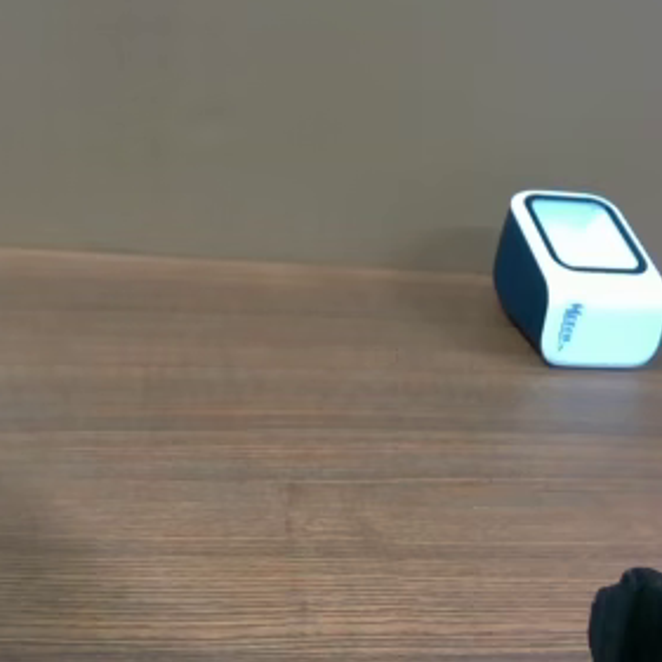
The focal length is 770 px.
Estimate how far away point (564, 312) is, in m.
0.512
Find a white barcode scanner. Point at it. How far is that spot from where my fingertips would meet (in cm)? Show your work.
Where the fingertips would meet: pixel (242, 609), depth ≈ 9.5 cm
White barcode scanner: pixel (580, 286), depth ≈ 50.9 cm
Ahead = object depth − fingertip depth = 50.9 − 9.5 = 41.4 cm
Right of the fingertips ≈ 22.2 cm
Down from the fingertips ≈ -6.9 cm
Straight-line distance = √(ahead² + right² + down²) = √(41.4² + 22.2² + (-6.9)²) = 47.5 cm
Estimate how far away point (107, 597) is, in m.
0.323
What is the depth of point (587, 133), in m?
0.618
